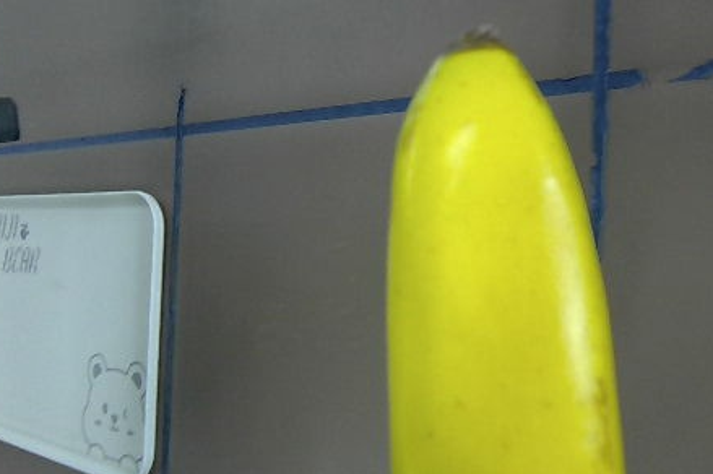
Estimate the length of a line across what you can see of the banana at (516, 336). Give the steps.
Actual span ~ 4.1 cm
Edges: (389, 342), (609, 332)
Apparent span = sqrt((609 - 389)**2 + (342 - 332)**2) = 220 px
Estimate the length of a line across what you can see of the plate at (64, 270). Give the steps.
Actual span ~ 27.0 cm
Edges: (55, 462), (67, 194)
Apparent span = sqrt((67 - 55)**2 + (462 - 194)**2) = 268 px
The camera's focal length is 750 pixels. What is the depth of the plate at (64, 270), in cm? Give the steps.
Depth = focal length * actual span / apparent span = 750 * 27.0 / 268 = 75.6 cm
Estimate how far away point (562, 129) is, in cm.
44.3
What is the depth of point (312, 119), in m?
0.566
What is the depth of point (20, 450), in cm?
81.3
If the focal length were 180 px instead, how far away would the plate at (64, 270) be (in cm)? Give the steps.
Depth = focal length * actual span / apparent span = 180 * 27.0 / 268 = 18.1 cm
